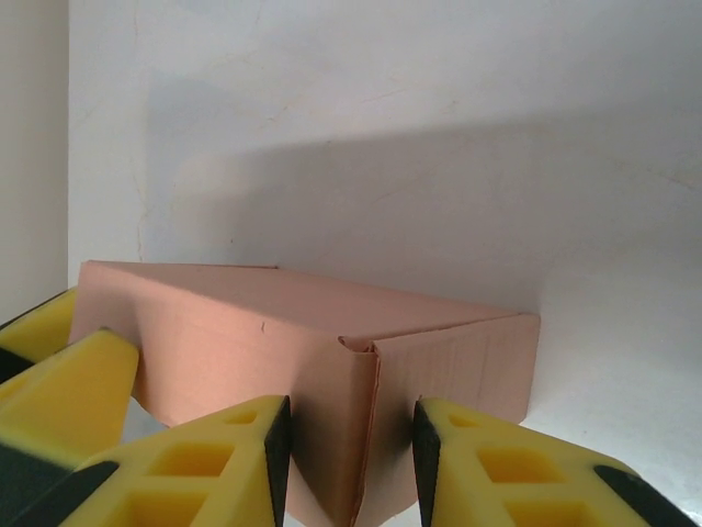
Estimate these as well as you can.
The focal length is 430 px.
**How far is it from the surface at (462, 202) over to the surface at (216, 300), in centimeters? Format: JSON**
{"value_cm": 10.7}

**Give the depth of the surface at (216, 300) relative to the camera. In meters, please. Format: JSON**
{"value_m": 0.115}

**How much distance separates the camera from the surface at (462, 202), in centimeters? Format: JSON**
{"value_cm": 17.5}

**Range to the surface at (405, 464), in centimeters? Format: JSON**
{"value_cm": 9.5}

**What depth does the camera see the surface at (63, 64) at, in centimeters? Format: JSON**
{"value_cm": 54.9}

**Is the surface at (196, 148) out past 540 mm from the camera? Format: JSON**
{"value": false}

